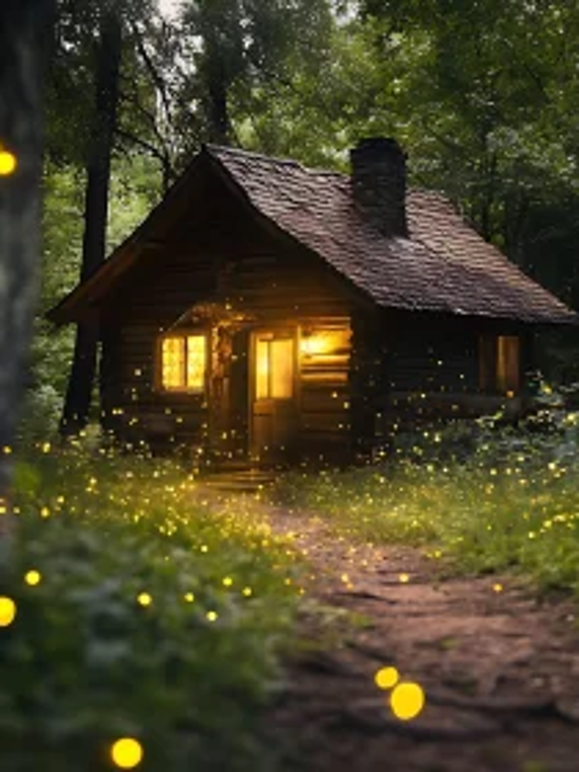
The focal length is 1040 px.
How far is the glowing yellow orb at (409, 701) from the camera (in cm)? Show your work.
Endpoints: (407, 681), (407, 721)
Actual size ≈ 19.7 cm
Apparent size = 721 - 681 = 40 px
Distance = focal length · actual size / apparent size = 1040 · 19.7 / 40 = 512.2 cm
